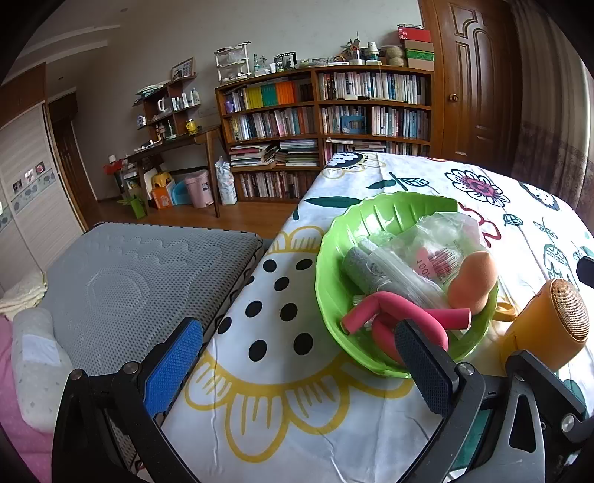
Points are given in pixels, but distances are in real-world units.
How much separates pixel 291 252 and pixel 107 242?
1387mm

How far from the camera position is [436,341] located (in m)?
0.11

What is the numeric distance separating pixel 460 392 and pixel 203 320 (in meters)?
0.65

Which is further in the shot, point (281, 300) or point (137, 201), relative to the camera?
point (137, 201)

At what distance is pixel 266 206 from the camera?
6.296 feet

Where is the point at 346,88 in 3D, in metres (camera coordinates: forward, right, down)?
(1.248, 0.332, -1.112)

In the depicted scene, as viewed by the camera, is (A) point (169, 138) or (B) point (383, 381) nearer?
(B) point (383, 381)

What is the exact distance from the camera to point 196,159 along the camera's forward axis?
84.02 inches

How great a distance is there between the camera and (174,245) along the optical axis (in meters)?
0.90

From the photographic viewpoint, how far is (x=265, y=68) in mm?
1297

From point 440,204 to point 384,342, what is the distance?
207 millimetres

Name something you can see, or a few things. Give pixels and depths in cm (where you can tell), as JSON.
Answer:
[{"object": "peach sponge", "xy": [472, 279], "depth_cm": 13.1}, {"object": "clear bag", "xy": [426, 245]}, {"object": "pink curler", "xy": [386, 304], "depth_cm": 14.7}, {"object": "grey roll", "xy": [358, 266], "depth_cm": 19.9}, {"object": "green bowl", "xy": [334, 260], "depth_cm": 21.4}]

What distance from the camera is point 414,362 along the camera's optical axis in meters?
0.08

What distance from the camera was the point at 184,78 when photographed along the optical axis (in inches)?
57.82

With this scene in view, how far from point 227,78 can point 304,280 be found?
1881 millimetres

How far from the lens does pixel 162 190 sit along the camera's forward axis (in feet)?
7.08

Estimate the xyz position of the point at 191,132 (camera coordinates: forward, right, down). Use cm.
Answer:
(176.3, -99.3, -112.1)
